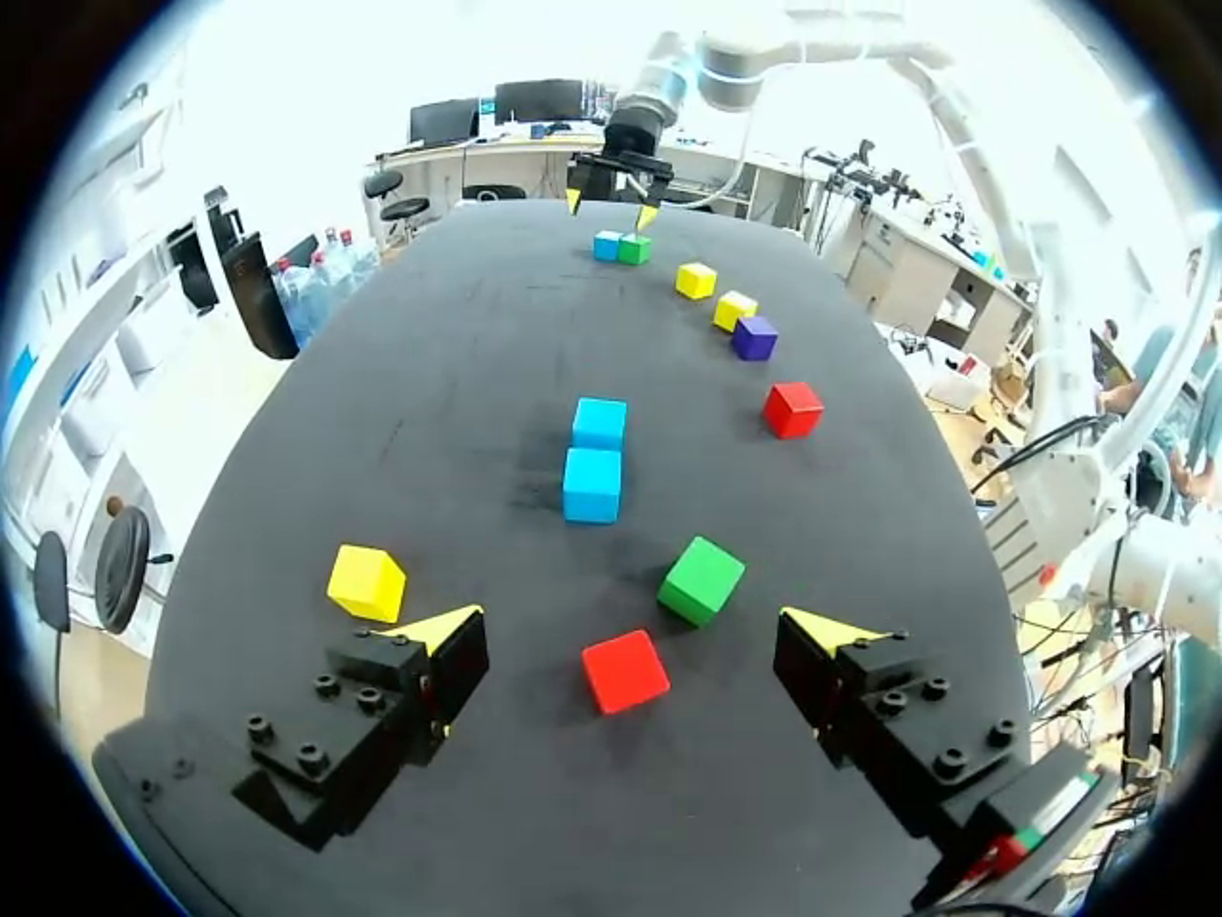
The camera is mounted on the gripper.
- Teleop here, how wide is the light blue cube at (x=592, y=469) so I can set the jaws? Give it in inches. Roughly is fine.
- 1 in
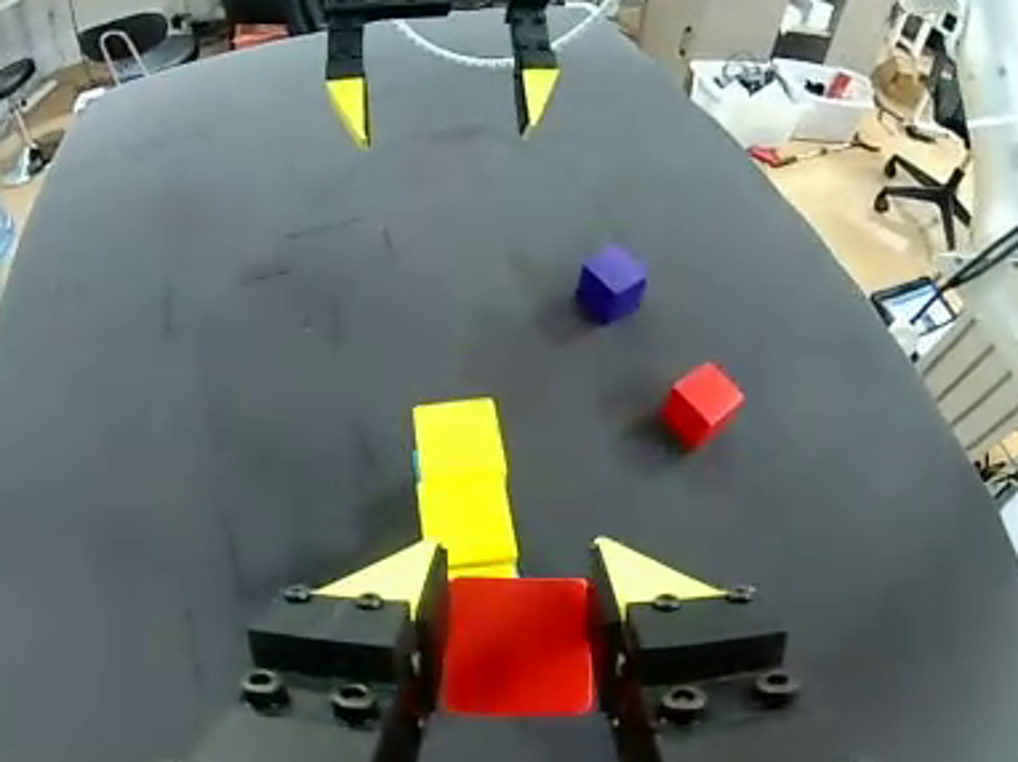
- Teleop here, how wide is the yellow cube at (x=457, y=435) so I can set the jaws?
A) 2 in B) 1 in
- B
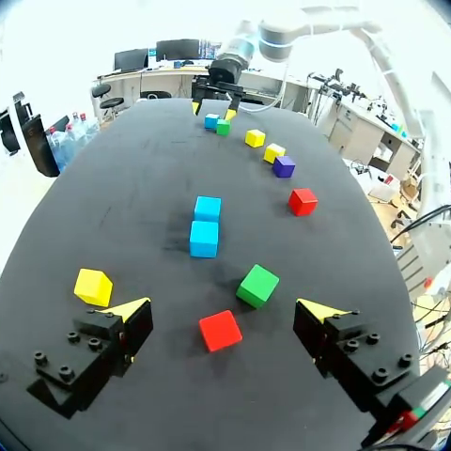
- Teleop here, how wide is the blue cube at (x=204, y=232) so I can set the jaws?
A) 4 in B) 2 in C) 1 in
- C
